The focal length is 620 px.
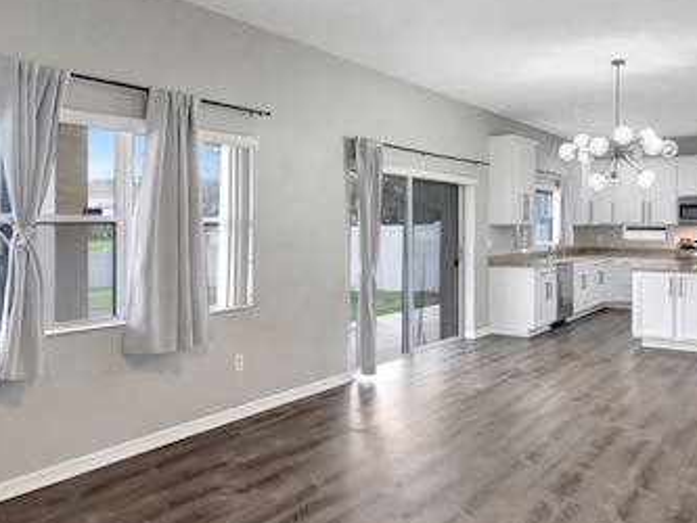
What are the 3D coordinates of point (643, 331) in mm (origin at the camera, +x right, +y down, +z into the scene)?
(3311, 783, 6653)

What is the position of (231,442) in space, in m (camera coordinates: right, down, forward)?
(-0.71, 1.14, 4.15)

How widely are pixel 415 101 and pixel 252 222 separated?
254 centimetres

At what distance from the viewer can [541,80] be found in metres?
5.89

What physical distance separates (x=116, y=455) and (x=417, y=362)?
10.0 ft

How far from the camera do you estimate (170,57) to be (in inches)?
161

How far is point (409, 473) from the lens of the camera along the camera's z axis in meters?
3.51

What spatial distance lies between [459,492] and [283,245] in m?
2.41

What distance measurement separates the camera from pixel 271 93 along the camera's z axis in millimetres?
4753

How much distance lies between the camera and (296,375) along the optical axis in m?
5.10

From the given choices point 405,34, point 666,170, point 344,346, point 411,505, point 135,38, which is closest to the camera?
point 411,505

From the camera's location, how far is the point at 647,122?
805 centimetres

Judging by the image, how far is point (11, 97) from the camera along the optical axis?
330 cm

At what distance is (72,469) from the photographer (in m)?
3.73

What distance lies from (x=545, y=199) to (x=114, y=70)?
7103 millimetres

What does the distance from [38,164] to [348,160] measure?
8.68 feet

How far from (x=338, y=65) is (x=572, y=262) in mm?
4721

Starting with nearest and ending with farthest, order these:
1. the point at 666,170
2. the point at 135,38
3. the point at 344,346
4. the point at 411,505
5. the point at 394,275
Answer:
the point at 411,505
the point at 135,38
the point at 344,346
the point at 394,275
the point at 666,170

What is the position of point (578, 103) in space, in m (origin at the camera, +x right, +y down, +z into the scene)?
(2.72, -1.86, 6.95)

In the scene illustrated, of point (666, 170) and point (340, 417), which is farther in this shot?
point (666, 170)

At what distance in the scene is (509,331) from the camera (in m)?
7.56

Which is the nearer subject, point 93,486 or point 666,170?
point 93,486

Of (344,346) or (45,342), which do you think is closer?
(45,342)
